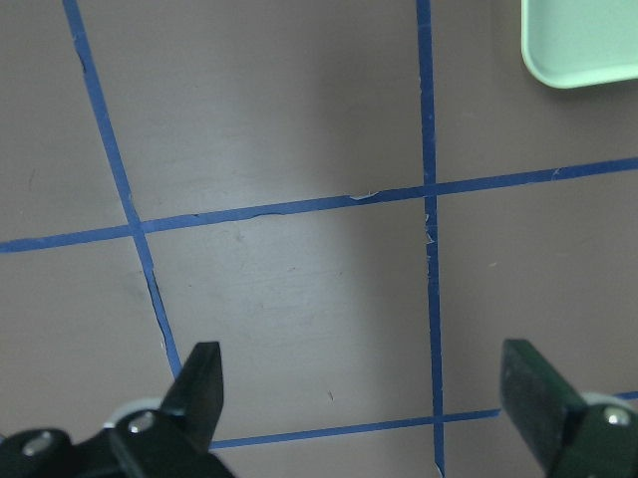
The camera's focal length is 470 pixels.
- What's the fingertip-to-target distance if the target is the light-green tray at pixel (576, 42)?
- About 301 millimeters.
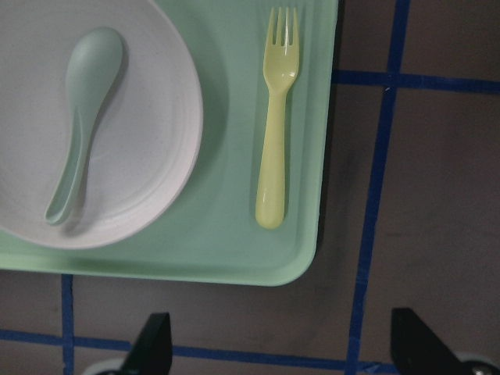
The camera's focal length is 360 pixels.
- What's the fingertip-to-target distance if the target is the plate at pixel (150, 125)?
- About 177 millimeters.
